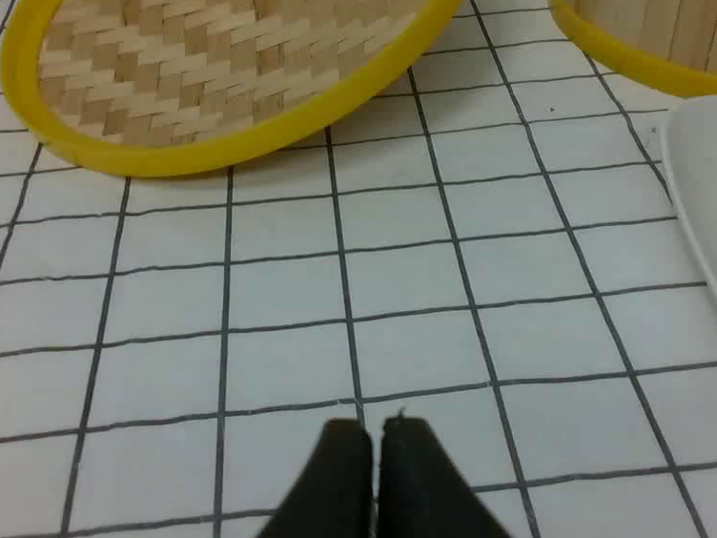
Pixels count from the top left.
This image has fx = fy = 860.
**Question:** Tell me how far it is between the bare gridded table at (276, 295) and point (247, 113).
1: 78.1 centimetres 2: 20.3 centimetres 3: 39.8 centimetres 4: 10.3 centimetres
**Answer:** 4

**Question:** Tell me how far it is between point (463, 27) and point (372, 243).
1: 33.6 centimetres 2: 19.8 centimetres
**Answer:** 2

**Question:** Tell me how far it is between point (509, 482) and point (28, 113).
1: 74.3 centimetres 2: 29.0 centimetres 3: 118.9 centimetres 4: 46.5 centimetres
**Answer:** 2

**Question:** Tell me how far it is between point (209, 482) and point (621, 59).
1: 18.9 centimetres 2: 30.2 centimetres
**Answer:** 2

**Question:** Can you tell how far point (209, 482) is from the camera?
1: 27.6 centimetres 2: 15.3 centimetres
**Answer:** 1

**Question:** Can you tell how far the bare gridded table at (276, 295) is from the camera?
1: 34.0 centimetres 2: 18.2 centimetres
**Answer:** 1

**Question:** Where along the depth axis is point (463, 27), counting from the camera?
1: 79.7 centimetres 2: 19.7 centimetres 3: 50.0 centimetres 4: 31.4 centimetres
**Answer:** 3

